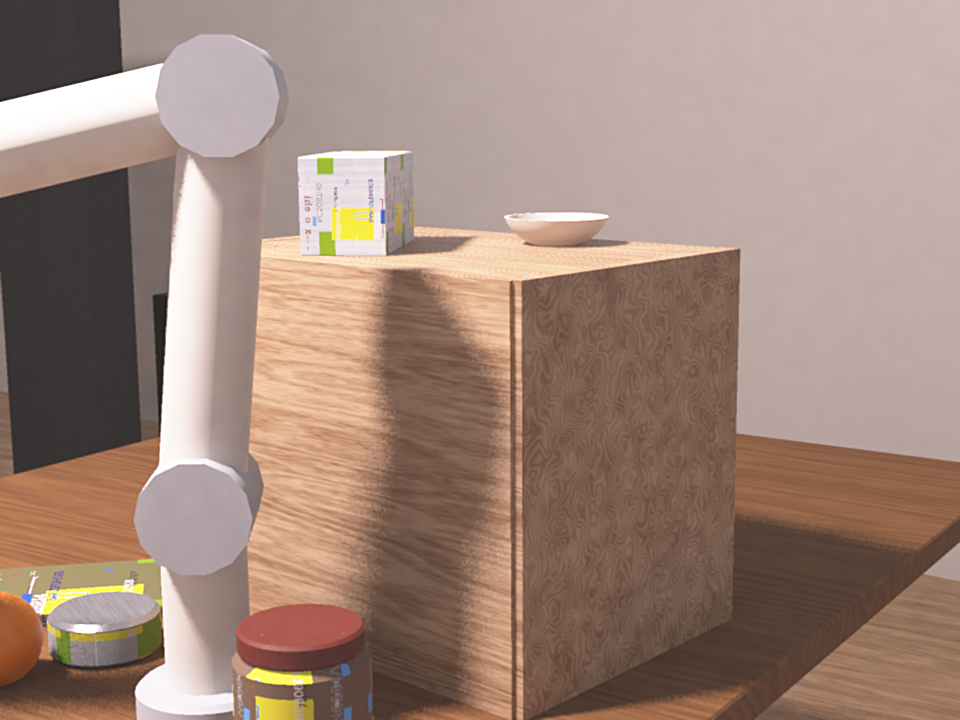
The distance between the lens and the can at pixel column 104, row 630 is 1075 mm.
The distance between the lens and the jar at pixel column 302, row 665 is 808 mm.
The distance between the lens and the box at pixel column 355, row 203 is 1088 mm.
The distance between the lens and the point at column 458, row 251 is 1125 mm.
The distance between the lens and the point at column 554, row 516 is 986 mm.
